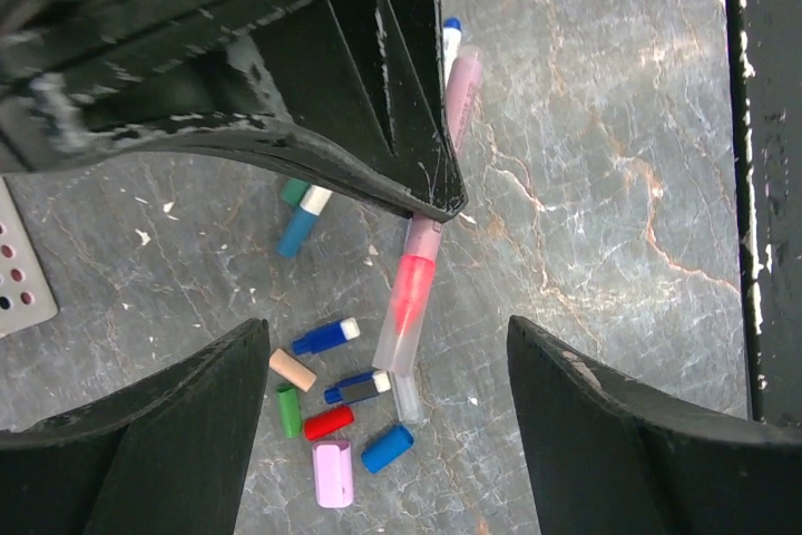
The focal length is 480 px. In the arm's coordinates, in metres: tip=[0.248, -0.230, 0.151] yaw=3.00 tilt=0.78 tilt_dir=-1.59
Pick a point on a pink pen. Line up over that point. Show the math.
Pink pen: pixel (400, 333)
Spot straight below the gripper: (389, 323)
Error right in the image ≈ 0.004 m
Error up in the image ≈ -0.004 m
Image right, in the arm's axes = (cos(yaw), sin(yaw)) = (cos(3.00), sin(3.00)) = (-0.990, 0.141)
Image up, in the arm's axes = (-sin(yaw), cos(yaw)) = (-0.141, -0.990)
Move = error right * image right + error up * image up = 0.004 * (-0.990, 0.141) + (-0.004) * (-0.141, -0.990) = (-0.003, 0.005) m
Target = tip + move = (0.248, -0.230) + (-0.003, 0.005) = (0.245, -0.225) m
Length of the move = sqrt((-0.003)^2 + 0.005^2) = 0.006 m
Lined up to begin with (within 0.02 m)? 0.006 < 0.02, so yes
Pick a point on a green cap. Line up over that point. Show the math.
Green cap: pixel (292, 420)
Spot straight below the gripper: (389, 323)
Error right in the image ≈ -0.076 m
Error up in the image ≈ -0.090 m
Image right, in the arm's axes = (cos(yaw), sin(yaw)) = (cos(3.00), sin(3.00)) = (-0.990, 0.141)
Image up, in the arm's axes = (-sin(yaw), cos(yaw)) = (-0.141, -0.990)
Move = error right * image right + error up * image up = -0.076 * (-0.990, 0.141) + (-0.090) * (-0.141, -0.990) = (0.088, 0.078) m
Target = tip + move = (0.248, -0.230) + (0.088, 0.078) = (0.336, -0.152) m
Length of the move = sqrt(0.088^2 + 0.078^2) = 0.118 m
Lined up to begin with (within 0.02 m)? 0.118 >= 0.02, so no
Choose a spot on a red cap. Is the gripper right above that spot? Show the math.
Red cap: pixel (324, 424)
Spot straight below the gripper: (389, 323)
Error right in the image ≈ -0.057 m
Error up in the image ≈ -0.092 m
Image right, in the arm's axes = (cos(yaw), sin(yaw)) = (cos(3.00), sin(3.00)) = (-0.990, 0.141)
Image up, in the arm's axes = (-sin(yaw), cos(yaw)) = (-0.141, -0.990)
Move = error right * image right + error up * image up = -0.057 * (-0.990, 0.141) + (-0.092) * (-0.141, -0.990) = (0.069, 0.083) m
Target = tip + move = (0.248, -0.230) + (0.069, 0.083) = (0.317, -0.147) m
Length of the move = sqrt(0.069^2 + 0.083^2) = 0.108 m
Lined up (within 0.02 m)? 0.108 >= 0.02, so no
